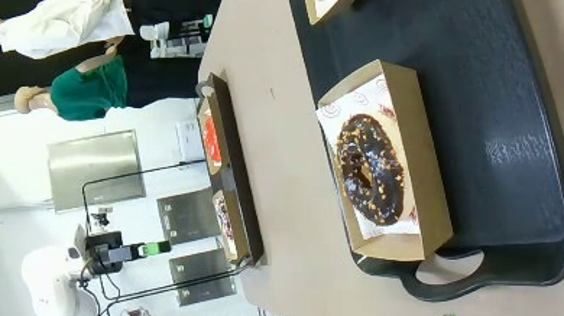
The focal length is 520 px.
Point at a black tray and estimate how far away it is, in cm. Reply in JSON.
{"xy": [436, 15], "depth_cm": 33.7}
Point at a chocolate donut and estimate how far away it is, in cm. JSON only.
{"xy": [372, 168], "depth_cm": 40.7}
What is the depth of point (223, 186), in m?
1.06
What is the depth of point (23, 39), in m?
2.13
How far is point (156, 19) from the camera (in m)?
2.63
